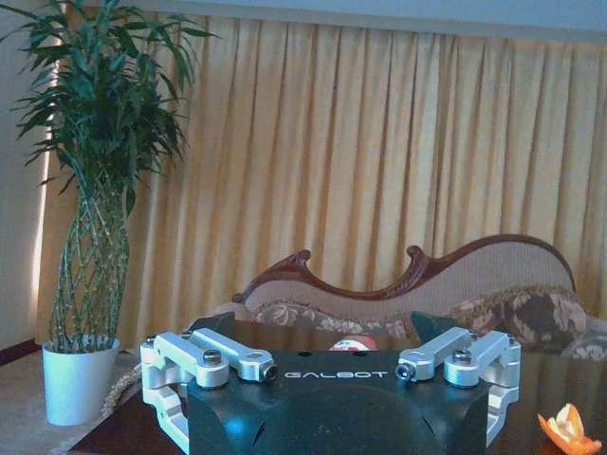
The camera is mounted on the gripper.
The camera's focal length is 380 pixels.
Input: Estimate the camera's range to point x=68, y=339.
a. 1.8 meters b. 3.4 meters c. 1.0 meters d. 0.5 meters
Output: a.
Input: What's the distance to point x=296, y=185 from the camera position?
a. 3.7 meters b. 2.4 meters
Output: b.
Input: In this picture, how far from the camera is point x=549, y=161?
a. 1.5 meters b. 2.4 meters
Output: b.
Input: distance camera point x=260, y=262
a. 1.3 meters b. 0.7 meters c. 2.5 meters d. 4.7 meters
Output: c.
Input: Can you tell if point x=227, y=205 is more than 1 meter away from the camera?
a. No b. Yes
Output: b.
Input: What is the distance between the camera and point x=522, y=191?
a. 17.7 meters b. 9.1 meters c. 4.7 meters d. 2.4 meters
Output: d.
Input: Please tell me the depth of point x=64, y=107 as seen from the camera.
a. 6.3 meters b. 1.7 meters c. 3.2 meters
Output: b.
